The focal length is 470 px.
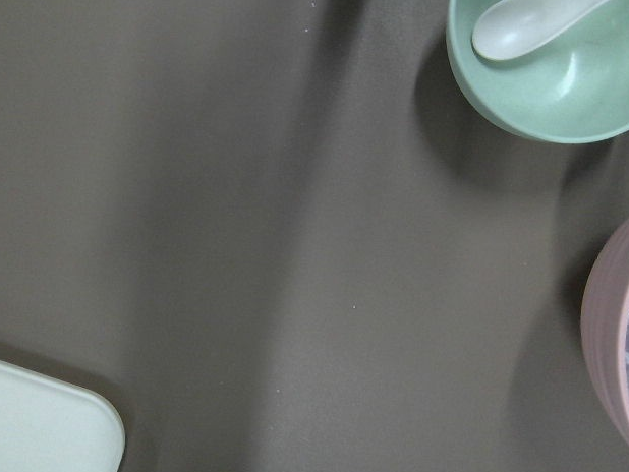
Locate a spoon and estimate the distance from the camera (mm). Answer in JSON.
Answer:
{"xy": [512, 32], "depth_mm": 289}

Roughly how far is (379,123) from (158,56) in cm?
14.8

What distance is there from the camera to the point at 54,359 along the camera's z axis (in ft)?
1.002

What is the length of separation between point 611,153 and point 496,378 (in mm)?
165

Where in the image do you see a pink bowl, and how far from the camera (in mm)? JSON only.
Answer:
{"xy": [618, 346], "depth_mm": 214}

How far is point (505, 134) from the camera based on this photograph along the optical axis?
304mm

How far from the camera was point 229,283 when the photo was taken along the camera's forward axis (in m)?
0.305

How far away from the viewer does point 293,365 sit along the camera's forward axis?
1.004ft

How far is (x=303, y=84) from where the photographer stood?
302 mm

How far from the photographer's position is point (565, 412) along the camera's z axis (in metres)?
0.308

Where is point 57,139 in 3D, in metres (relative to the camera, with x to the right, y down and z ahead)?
(-0.165, -0.062, 0.302)

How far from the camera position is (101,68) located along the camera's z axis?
0.301 m

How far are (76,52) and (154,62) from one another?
1.96 inches

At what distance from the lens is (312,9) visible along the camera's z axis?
0.989 ft

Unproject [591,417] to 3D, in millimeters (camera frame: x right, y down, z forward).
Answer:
(182, 120, 308)

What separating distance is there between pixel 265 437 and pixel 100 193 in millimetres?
190
